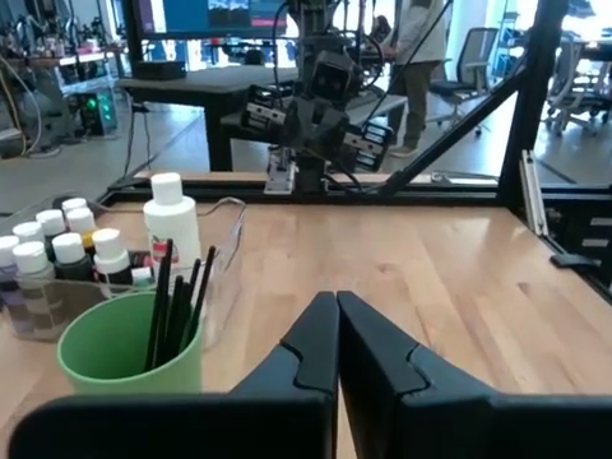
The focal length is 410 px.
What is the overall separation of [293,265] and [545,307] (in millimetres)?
314

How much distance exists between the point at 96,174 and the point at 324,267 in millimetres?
3604

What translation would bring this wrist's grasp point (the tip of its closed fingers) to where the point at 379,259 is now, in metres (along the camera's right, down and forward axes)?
(0.097, 0.023, 0.483)

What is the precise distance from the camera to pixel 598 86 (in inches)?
171.02

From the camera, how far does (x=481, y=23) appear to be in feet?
15.897

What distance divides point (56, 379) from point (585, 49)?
17.383ft

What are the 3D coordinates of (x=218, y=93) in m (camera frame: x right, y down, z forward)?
(-0.250, -0.387, 1.172)

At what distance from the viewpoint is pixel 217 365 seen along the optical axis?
402 mm

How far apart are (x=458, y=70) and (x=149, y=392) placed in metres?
5.578

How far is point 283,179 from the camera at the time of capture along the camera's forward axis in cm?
82.6

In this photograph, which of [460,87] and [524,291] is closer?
[524,291]

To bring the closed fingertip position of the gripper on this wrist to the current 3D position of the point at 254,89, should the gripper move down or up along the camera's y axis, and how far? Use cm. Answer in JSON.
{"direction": "up", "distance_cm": 19.4}

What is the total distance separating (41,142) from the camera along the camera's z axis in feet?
14.380

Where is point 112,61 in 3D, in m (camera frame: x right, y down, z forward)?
(-2.474, -2.145, 5.194)

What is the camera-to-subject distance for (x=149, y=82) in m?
1.297

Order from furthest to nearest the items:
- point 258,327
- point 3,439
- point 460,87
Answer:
point 460,87
point 258,327
point 3,439

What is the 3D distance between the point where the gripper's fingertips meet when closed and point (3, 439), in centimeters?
36.4

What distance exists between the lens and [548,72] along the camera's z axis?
65.1cm

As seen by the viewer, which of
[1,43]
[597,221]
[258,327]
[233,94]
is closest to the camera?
[258,327]

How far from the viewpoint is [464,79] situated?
506.8 cm

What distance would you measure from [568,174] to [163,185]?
3.637 m

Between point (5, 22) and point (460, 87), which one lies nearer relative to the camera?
point (5, 22)

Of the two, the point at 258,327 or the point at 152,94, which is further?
the point at 152,94

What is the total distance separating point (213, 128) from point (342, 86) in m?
0.804

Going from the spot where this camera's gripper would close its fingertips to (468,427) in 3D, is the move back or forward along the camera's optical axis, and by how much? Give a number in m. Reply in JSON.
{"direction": "back", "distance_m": 0.069}

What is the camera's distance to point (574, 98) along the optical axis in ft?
14.470

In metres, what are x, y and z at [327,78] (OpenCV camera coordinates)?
(0.025, -0.184, 0.504)
